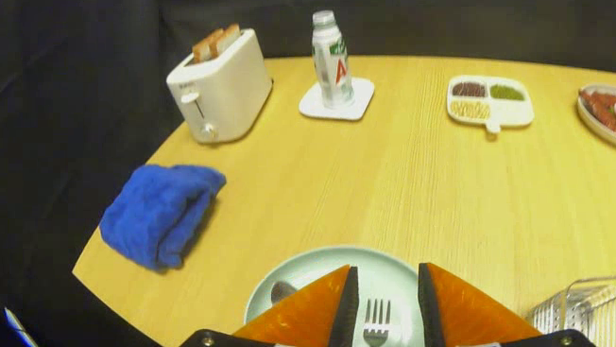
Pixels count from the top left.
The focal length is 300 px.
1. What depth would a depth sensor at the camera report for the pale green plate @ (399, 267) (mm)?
287 millimetres
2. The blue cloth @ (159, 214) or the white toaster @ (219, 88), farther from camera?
the white toaster
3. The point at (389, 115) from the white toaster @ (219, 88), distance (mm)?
296 millimetres
